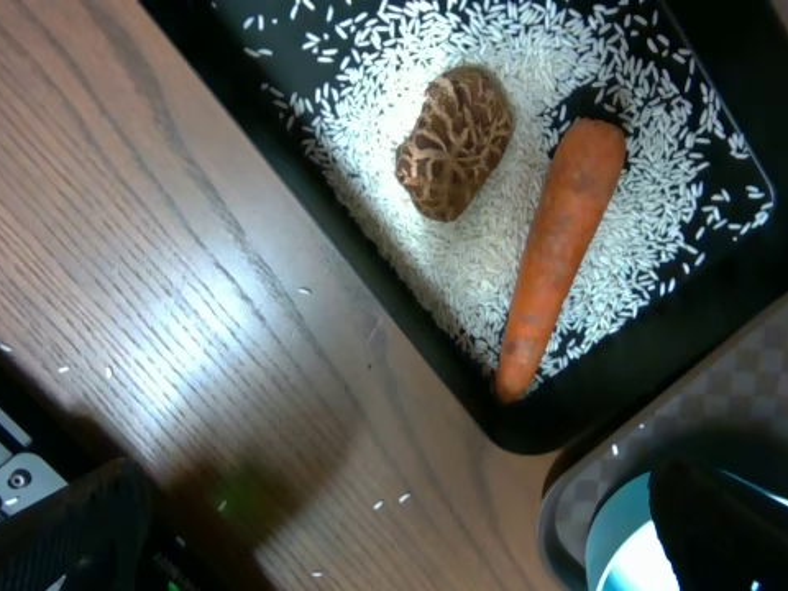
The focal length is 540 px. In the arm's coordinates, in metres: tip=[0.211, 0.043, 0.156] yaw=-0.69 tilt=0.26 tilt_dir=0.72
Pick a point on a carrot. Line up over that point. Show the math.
Carrot: pixel (591, 148)
Where the gripper would land: (385, 304)
Gap right in the picture ≈ 0.083 m
Gap up in the picture ≈ 0.068 m
Picture right, in the arm's axes = (cos(yaw), sin(yaw)) = (cos(-0.69), sin(-0.69)) = (0.771, -0.637)
Picture up, in the arm's axes = (-sin(yaw), cos(yaw)) = (0.637, 0.771)
Move = gap right × picture right + gap up × picture up = 0.083 × (0.771, -0.637) + 0.068 × (0.637, 0.771) = (0.107, 0.000) m
Goal = tip + move = (0.211, 0.043) + (0.107, 0.000) = (0.318, 0.043) m
Distance to move = √(0.107² + 0.000²) = 0.107 m
Lined up to begin with (within 0.02 m)? 0.107 ≥ 0.02, so no
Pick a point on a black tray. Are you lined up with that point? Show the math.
Black tray: pixel (588, 399)
Where the gripper would land: (385, 304)
Gap right in the picture ≈ 0.095 m
Gap up in the picture ≈ -0.045 m
Picture right, in the arm's axes = (cos(yaw), sin(yaw)) = (cos(-0.69), sin(-0.69)) = (0.771, -0.637)
Picture up, in the arm's axes = (-sin(yaw), cos(yaw)) = (0.637, 0.771)
Move = gap right × picture right + gap up × picture up = 0.095 × (0.771, -0.637) + (-0.045) × (0.637, 0.771) = (0.045, -0.095) m
Goal = tip + move = (0.211, 0.043) + (0.045, -0.095) = (0.256, -0.052) m
Distance to move = √(0.045² + (-0.095)²) = 0.105 m
Lined up (within 0.02 m)? 0.105 ≥ 0.02, so no
